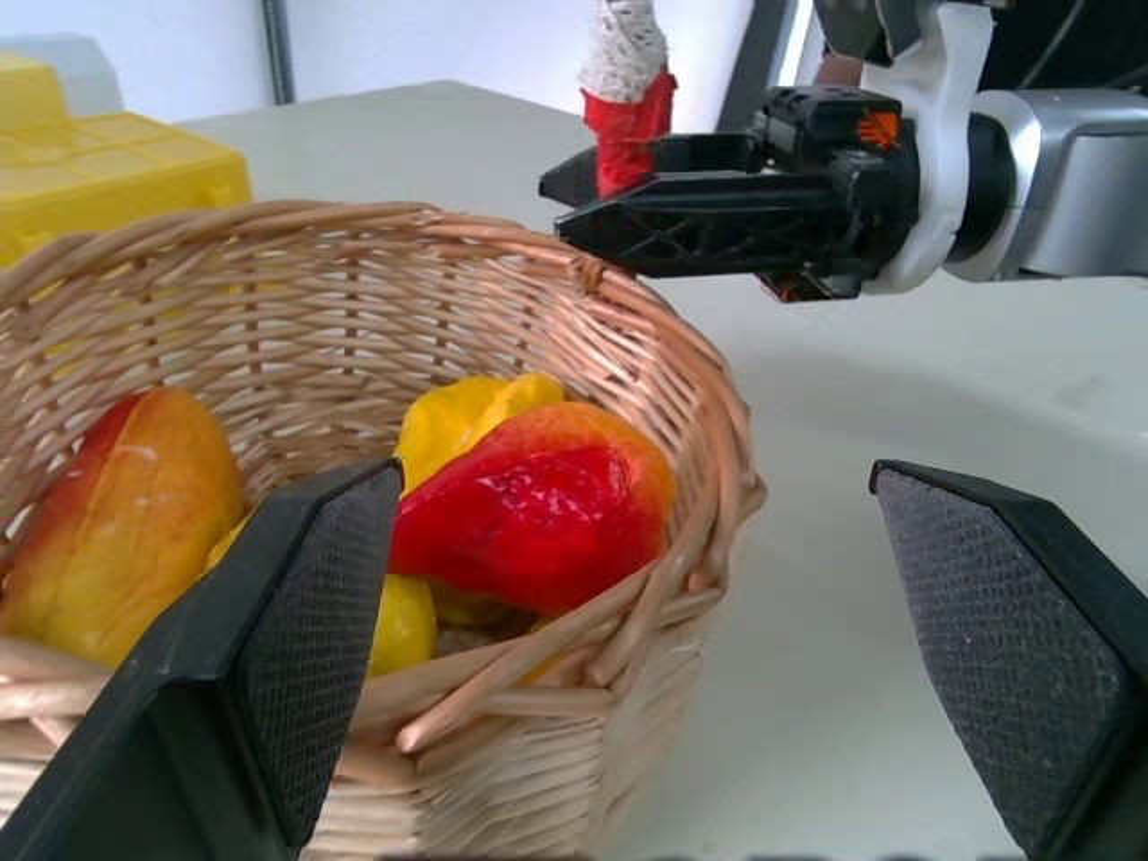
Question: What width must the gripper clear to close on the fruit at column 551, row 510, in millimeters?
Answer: roughly 56 mm

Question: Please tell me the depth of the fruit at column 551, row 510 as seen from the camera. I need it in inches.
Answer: roughly 6.4 in

